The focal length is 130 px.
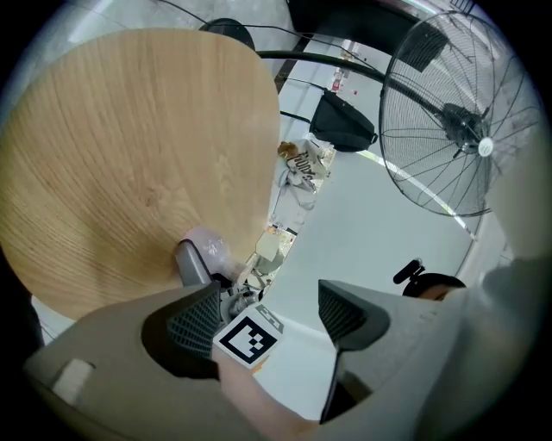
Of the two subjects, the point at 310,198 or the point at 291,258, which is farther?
the point at 291,258

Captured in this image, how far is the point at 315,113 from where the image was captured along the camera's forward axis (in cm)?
75.2

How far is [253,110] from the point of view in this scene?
17.2 cm

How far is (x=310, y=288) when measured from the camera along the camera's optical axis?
1075 millimetres

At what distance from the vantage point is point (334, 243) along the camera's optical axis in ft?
3.290

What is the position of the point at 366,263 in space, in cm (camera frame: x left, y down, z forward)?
(-77.0, 38.6, 92.5)

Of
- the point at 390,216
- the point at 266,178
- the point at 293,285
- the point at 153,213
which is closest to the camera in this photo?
the point at 153,213

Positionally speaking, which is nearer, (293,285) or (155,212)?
(155,212)

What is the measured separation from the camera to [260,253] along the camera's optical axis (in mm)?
680

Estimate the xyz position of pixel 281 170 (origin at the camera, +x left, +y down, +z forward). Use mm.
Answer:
(-41, -302, 800)

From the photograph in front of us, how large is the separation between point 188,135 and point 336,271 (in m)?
1.219

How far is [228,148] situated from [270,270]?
0.972m

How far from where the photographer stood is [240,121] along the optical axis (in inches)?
6.43

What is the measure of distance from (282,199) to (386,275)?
1118mm

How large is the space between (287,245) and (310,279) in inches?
14.95

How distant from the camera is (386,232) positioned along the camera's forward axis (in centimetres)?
86.8

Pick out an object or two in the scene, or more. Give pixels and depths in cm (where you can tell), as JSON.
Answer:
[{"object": "container", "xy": [205, 248], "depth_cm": 17.4}, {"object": "standing fan", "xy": [458, 112]}]

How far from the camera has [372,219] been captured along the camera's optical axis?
35.60 inches
